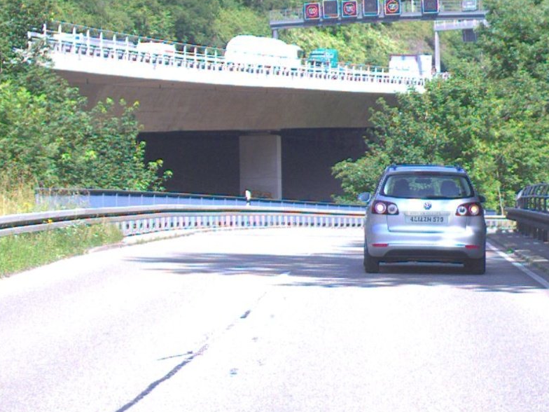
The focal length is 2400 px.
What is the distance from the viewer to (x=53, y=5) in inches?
2296

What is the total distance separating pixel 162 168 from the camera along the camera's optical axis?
72740 mm

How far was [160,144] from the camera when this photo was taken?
239 ft

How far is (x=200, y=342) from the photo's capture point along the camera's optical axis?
20.5m

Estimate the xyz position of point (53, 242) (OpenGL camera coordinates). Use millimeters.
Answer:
(-3429, -564, -37557)

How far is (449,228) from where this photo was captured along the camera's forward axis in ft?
108

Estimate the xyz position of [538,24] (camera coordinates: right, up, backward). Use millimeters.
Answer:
(8319, 5693, -75219)

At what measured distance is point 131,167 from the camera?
68696 millimetres

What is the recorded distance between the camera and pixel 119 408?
1493 centimetres

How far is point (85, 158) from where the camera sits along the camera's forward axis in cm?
5588

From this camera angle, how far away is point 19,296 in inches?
1092
